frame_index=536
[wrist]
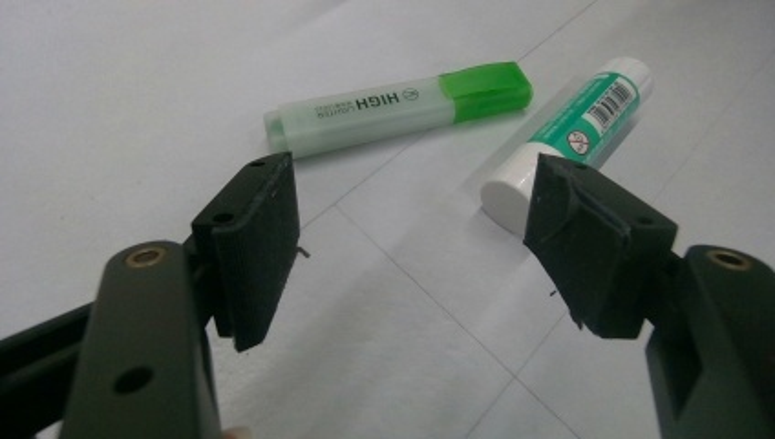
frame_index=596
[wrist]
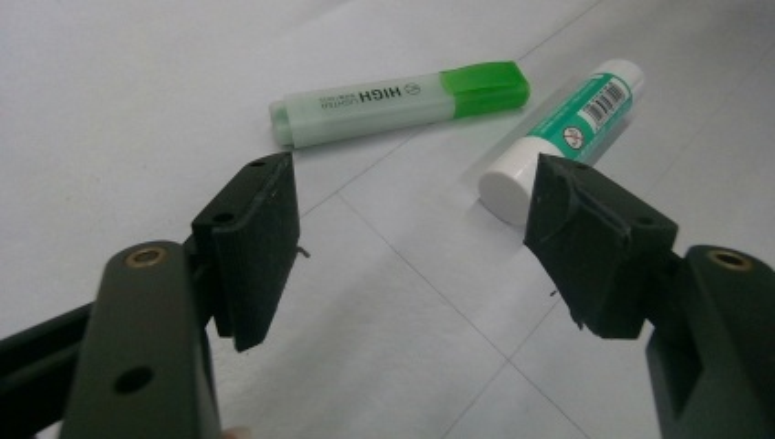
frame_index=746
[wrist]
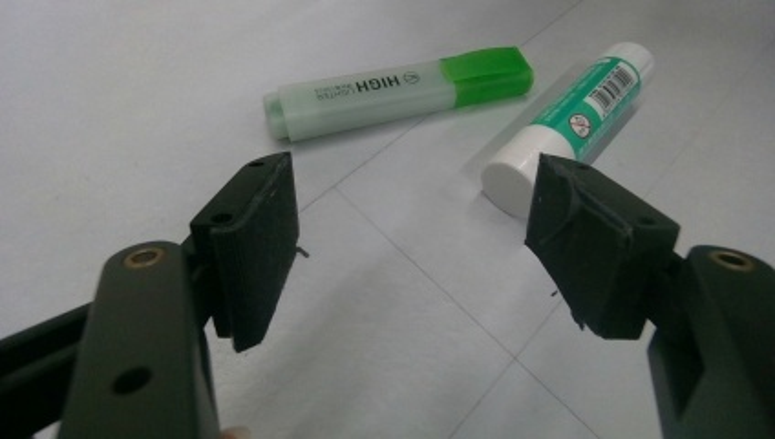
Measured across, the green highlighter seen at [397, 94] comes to 2cm.
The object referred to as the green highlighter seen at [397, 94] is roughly 12cm long.
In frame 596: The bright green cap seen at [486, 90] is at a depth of 18cm.
